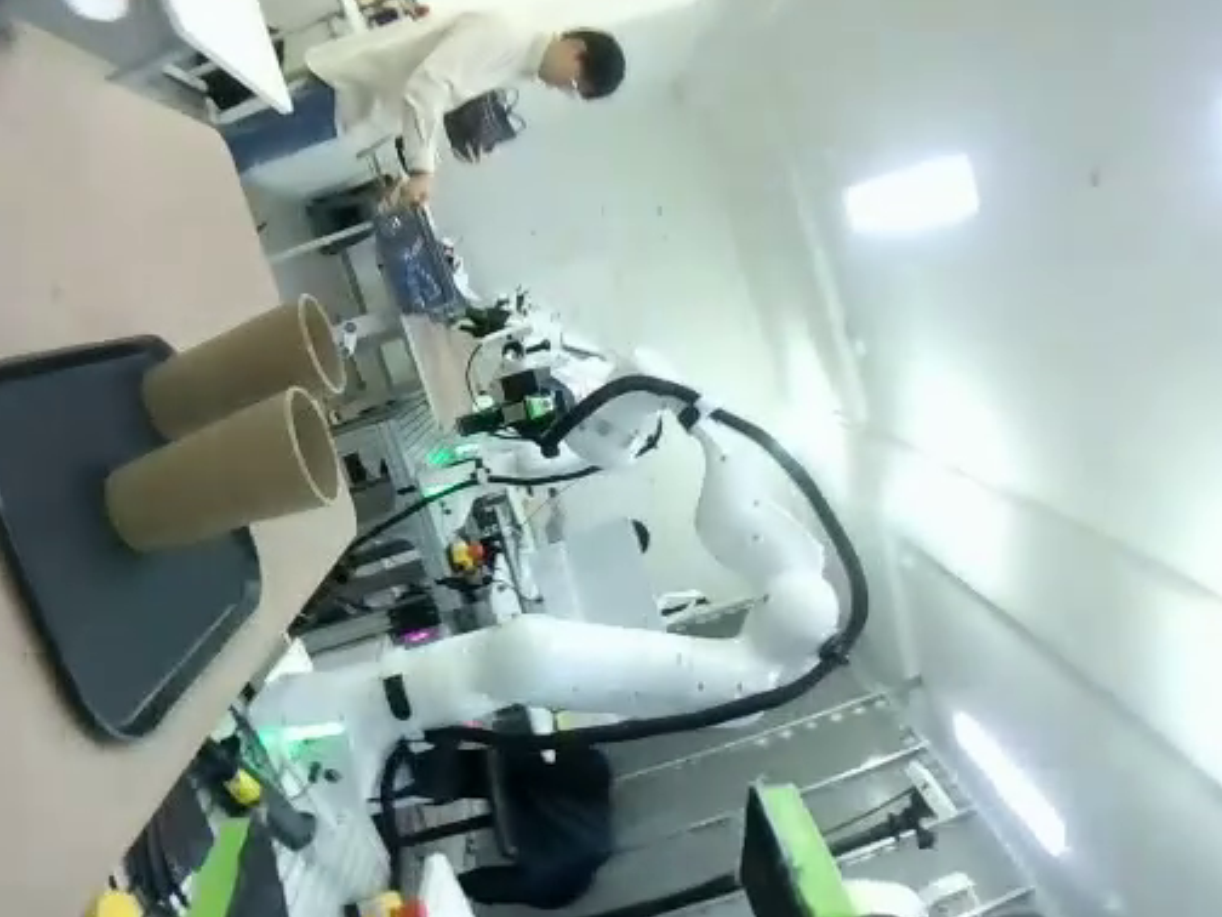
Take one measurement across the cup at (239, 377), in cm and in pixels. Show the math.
Physical size ~ 16.7 cm
Endpoints: (151, 415), (333, 339)
Size in the image = sqrt((333 - 151)**2 + (415 - 339)**2) = 197 px
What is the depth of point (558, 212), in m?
4.646
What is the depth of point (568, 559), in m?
2.614
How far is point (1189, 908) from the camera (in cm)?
195.7
